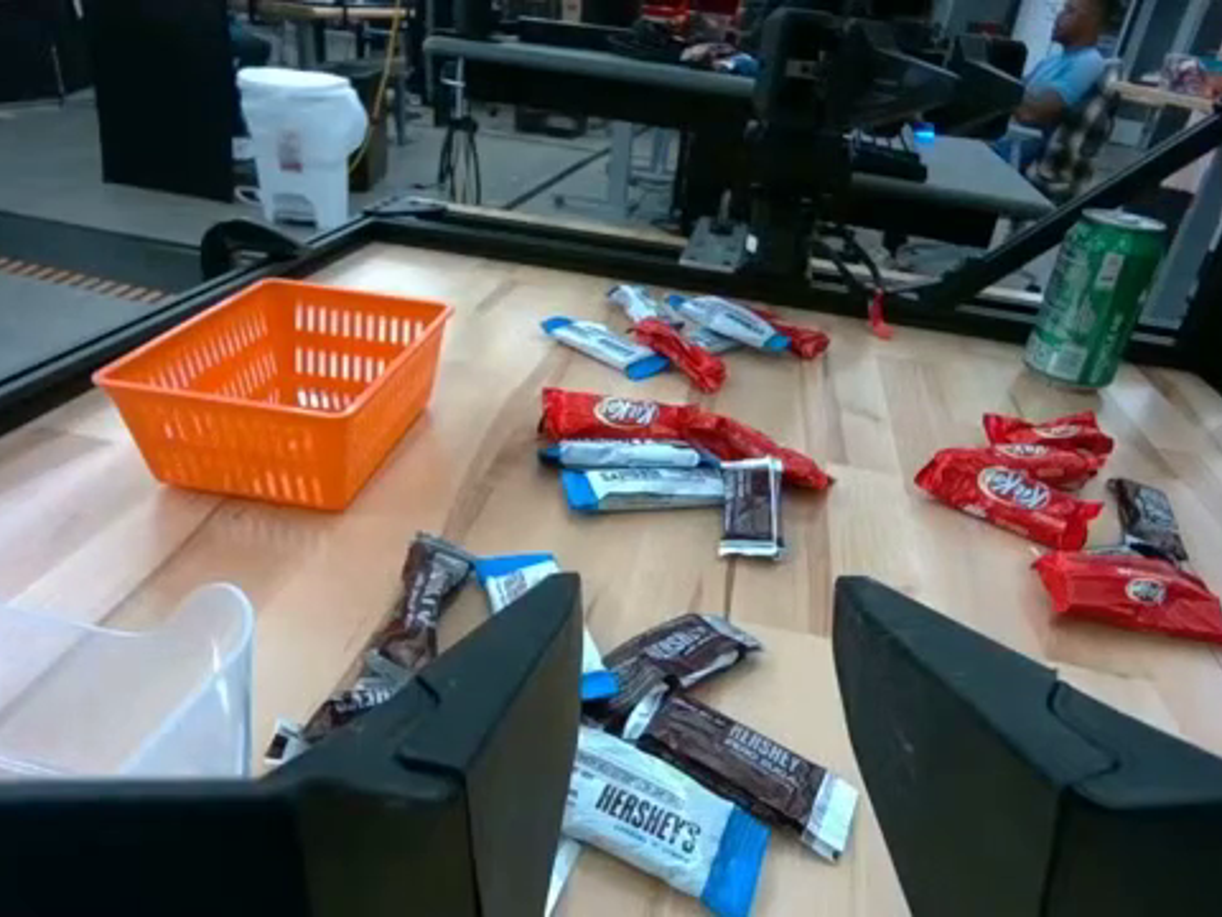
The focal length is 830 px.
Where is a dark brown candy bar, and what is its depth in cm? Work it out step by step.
Position in the image: (739, 762)
Edges: (642, 705), (848, 827)
Apparent size = sqrt((848 - 642)**2 + (827 - 705)**2) = 239 px
Real size ~ 7.5 cm
Depth = focal length * real size / apparent size = 830 * 7.5 / 239 = 26.0 cm
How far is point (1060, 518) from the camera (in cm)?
41.8
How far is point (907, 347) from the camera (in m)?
0.661
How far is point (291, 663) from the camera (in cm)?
29.5
